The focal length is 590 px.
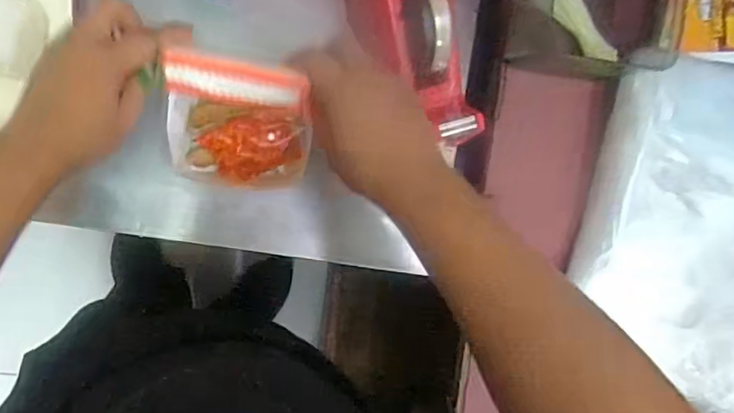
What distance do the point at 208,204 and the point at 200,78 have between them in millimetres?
167

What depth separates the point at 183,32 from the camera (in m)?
0.431

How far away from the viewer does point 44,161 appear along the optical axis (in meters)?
0.361

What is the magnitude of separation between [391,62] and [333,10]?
9.9 cm

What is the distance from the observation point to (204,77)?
0.409 m

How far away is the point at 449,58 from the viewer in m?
0.514

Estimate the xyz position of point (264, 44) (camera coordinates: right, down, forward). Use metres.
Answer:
(-0.100, -0.155, 0.556)

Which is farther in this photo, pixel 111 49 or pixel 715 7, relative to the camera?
pixel 715 7

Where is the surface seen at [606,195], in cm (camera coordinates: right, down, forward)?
(21.2, -1.0, 58.0)

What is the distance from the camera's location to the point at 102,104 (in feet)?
1.274

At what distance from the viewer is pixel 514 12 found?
22.45 inches

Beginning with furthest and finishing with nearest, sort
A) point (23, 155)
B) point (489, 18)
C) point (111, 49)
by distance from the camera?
point (489, 18) > point (111, 49) > point (23, 155)

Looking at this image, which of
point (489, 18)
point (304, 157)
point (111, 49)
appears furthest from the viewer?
point (489, 18)

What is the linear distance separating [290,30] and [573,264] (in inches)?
13.74

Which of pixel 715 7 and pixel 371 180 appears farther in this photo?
pixel 715 7

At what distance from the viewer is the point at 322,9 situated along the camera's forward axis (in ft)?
1.847

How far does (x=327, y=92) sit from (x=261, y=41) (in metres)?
0.184

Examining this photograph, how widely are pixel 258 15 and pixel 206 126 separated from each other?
0.423 feet

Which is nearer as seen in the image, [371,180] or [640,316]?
[371,180]

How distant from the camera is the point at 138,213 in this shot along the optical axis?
0.527 m

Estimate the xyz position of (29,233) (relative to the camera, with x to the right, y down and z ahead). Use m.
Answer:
(-0.661, 0.052, 1.062)

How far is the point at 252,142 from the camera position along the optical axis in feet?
1.710

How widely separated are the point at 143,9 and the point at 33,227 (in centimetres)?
74.8
